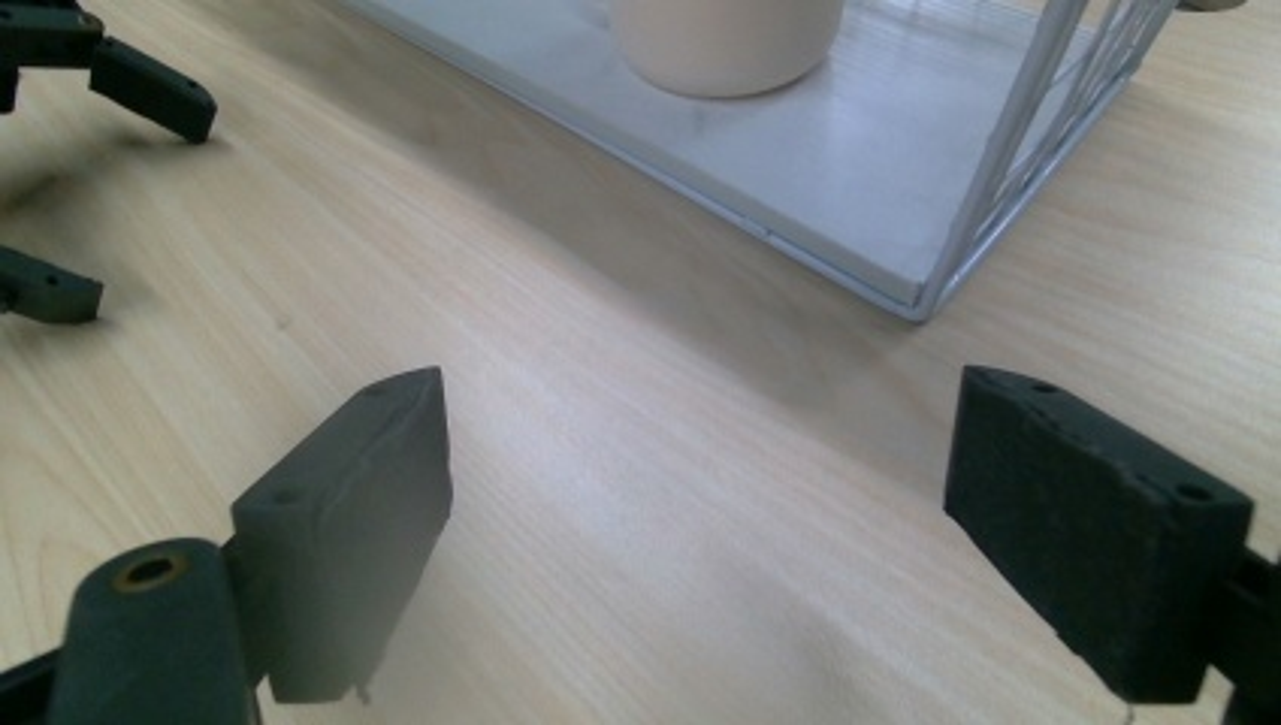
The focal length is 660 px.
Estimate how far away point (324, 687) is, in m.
0.069
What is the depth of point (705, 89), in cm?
23.0
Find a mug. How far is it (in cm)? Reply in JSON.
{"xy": [735, 40], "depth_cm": 21.4}
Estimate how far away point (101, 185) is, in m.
0.259
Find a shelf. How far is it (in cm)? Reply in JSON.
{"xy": [847, 179], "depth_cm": 20.7}
